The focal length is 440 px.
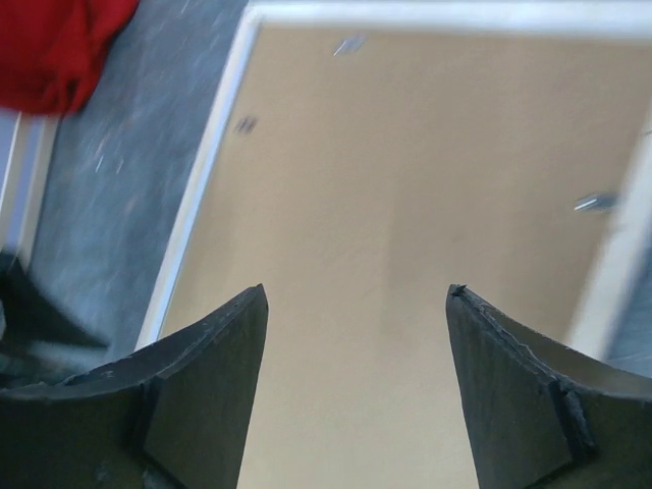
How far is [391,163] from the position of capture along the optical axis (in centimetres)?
29.2

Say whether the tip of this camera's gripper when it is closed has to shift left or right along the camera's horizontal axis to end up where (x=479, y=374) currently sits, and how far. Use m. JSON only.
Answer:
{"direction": "right", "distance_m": 0.028}

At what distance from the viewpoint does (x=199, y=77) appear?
43.9 centimetres

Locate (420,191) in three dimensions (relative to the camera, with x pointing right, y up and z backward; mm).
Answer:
(60, 34, -276)

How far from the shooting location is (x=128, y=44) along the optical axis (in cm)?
53.5

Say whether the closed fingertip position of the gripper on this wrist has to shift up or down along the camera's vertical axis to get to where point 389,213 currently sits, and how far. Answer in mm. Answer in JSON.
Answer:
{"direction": "up", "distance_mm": 38}

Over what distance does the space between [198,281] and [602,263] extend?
0.311 m

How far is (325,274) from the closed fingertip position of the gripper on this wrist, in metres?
0.164

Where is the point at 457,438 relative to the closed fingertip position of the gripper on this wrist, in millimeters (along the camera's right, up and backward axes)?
(64, -92, -92)

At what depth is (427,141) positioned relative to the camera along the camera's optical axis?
278 millimetres

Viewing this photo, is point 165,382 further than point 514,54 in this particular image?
No

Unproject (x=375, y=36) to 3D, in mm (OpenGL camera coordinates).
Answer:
(36, 151, -316)

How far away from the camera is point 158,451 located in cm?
7.2

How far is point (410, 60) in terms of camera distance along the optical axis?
0.295 m

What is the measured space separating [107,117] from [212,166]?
8.87 inches

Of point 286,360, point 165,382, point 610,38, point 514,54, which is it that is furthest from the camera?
point 286,360

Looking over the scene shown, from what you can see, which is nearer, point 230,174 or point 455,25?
point 455,25

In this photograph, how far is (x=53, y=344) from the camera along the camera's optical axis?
374 mm

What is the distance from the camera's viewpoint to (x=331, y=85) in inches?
13.16

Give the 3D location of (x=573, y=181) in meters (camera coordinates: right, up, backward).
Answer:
(0.131, 0.033, -0.223)

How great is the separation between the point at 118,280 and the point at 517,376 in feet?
1.531

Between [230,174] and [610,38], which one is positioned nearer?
[610,38]

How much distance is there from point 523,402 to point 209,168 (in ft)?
1.208

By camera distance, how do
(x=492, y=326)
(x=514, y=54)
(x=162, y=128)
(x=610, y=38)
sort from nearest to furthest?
(x=492, y=326), (x=610, y=38), (x=514, y=54), (x=162, y=128)

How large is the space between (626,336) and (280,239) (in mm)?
233

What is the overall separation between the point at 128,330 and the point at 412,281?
0.313m

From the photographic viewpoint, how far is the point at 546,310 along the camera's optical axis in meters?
0.222
